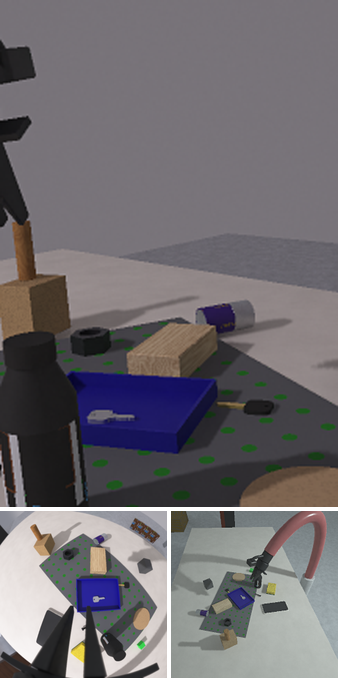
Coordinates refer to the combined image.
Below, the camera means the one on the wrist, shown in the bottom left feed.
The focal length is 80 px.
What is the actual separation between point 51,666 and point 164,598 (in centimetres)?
49.2

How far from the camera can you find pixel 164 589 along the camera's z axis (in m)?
0.278

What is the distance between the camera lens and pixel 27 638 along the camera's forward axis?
25.4 cm

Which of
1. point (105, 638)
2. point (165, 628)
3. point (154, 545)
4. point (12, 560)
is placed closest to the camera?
point (105, 638)

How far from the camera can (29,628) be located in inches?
10.26

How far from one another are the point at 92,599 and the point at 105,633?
0.127 metres

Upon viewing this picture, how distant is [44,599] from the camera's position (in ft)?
0.906

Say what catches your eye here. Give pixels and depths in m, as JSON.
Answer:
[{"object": "phone", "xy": [47, 626], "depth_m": 0.255}, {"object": "bottle", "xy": [113, 646], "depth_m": 0.162}, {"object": "key", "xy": [97, 599], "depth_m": 0.266}, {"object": "block", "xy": [98, 560], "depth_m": 0.263}, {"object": "tray", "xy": [100, 591], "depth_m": 0.273}, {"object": "nut", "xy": [67, 552], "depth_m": 0.290}]

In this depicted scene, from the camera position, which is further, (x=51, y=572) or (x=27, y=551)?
(x=27, y=551)

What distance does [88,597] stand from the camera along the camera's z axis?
271mm

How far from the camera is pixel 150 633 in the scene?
25.0 cm

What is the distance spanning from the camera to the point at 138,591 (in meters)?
0.275

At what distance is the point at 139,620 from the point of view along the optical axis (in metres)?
0.255

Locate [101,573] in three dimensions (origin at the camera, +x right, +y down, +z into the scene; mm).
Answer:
(62, -74, 278)

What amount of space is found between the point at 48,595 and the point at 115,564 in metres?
0.281

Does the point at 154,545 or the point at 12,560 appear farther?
the point at 154,545

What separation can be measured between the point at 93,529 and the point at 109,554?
17.8 cm

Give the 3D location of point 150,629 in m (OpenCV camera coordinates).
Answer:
(0.292, 0.157, 0.253)
